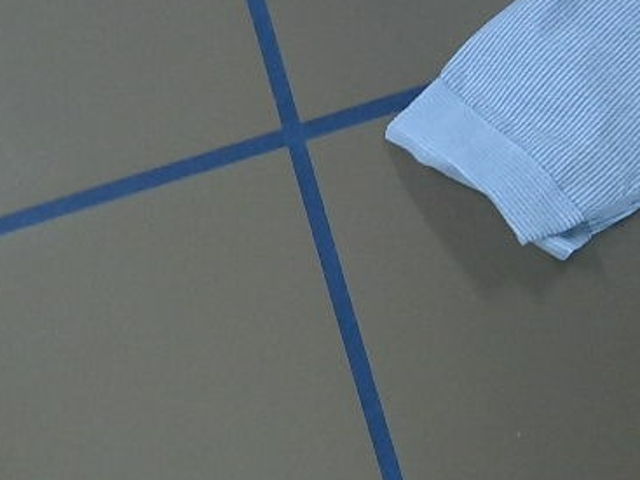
The depth of the spot at 86,192 is 44.6 centimeters.
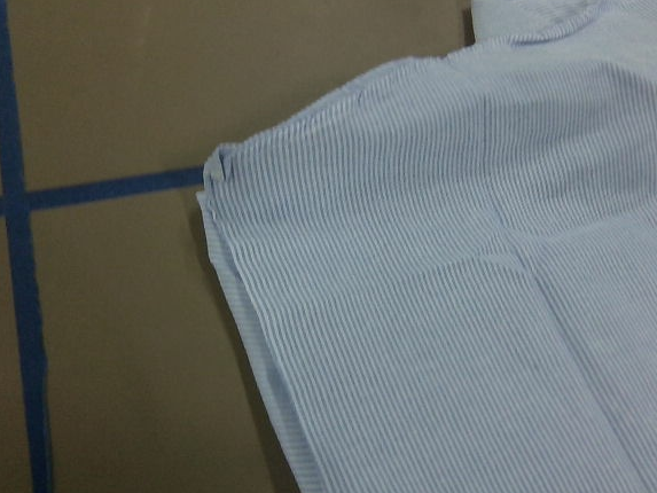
The depth of the spot at 623,435 is 23.2 centimeters.
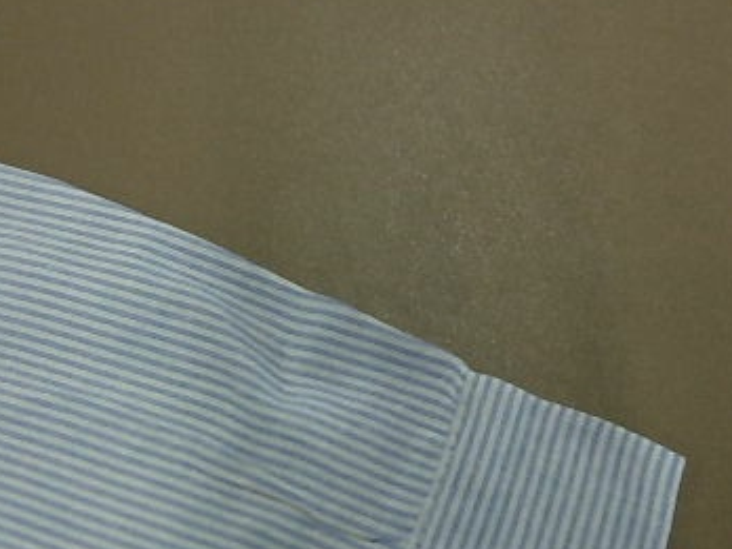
The depth of the spot at 205,516 is 18.7 centimeters.
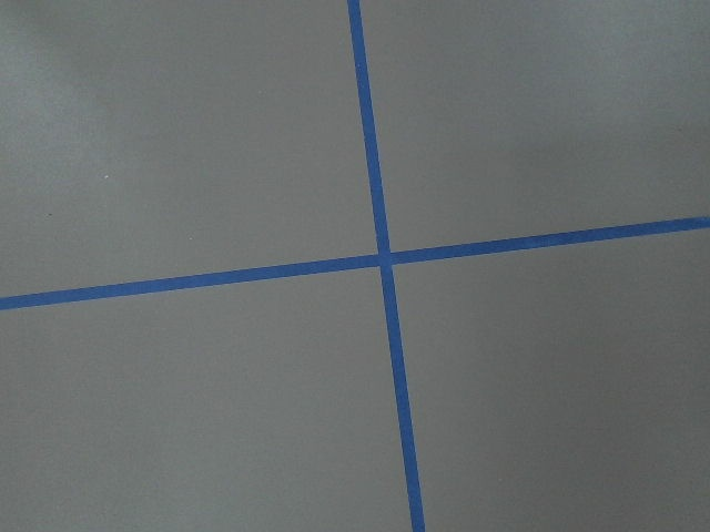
The depth of the spot at 313,482 is 40.0 centimeters.
